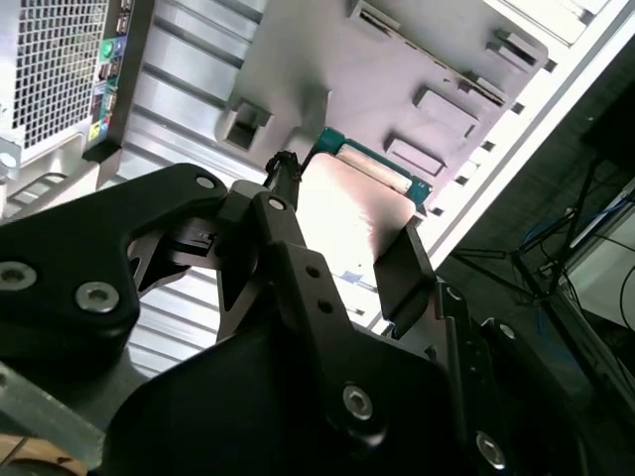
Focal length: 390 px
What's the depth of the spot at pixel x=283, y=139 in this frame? The spot at pixel x=283, y=139 sits about 36.3cm away.
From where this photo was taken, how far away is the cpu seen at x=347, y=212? That's 14.5cm.
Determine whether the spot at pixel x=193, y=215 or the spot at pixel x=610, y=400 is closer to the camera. The closer one is the spot at pixel x=193, y=215.
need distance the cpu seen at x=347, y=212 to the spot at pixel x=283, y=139 They're about 23.6cm apart.
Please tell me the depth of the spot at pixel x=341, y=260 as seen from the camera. 15.7cm from the camera.
